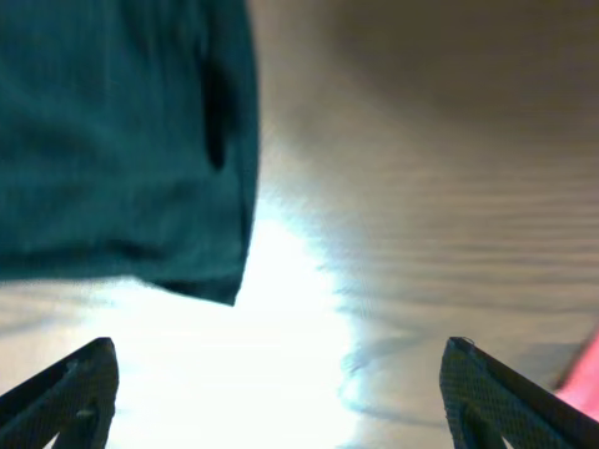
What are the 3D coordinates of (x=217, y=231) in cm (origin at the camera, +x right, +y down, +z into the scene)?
(-4.0, 0.3, 19.8)

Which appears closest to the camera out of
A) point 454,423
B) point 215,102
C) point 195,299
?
point 454,423

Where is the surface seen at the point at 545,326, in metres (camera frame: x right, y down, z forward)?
(0.118, 0.049, 0.200)

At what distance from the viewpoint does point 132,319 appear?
0.692 ft

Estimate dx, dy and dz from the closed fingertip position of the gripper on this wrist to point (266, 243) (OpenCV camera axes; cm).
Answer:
(-1.1, -2.5, 10.3)

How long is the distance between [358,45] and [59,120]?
0.14 m

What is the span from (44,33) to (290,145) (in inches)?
4.97

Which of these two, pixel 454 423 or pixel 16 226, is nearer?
pixel 454 423

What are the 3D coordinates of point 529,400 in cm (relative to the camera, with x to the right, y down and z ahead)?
(3.7, 2.8, 6.7)

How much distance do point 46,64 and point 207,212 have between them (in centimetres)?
10.3

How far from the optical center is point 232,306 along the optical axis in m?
0.21

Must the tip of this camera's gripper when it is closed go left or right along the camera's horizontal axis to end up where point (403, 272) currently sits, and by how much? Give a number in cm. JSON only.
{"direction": "right", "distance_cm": 5.5}

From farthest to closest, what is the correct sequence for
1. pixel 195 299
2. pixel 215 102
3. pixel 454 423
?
1. pixel 195 299
2. pixel 215 102
3. pixel 454 423

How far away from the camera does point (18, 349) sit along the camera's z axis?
0.718 feet

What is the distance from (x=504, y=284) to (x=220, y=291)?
138 millimetres

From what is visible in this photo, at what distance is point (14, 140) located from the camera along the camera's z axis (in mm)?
191

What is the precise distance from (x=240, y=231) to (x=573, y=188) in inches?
5.98

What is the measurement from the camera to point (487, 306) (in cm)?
19.9

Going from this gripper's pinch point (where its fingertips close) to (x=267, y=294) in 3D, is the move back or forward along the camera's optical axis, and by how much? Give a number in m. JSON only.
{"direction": "forward", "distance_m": 0.109}

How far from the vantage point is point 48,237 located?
20.3 centimetres

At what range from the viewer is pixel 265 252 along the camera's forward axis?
19.9 cm

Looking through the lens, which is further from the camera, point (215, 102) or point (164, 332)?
point (164, 332)

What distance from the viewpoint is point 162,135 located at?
189 mm

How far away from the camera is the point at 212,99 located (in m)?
0.18

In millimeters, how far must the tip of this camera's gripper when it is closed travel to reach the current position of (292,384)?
130

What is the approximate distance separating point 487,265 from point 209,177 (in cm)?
13.8
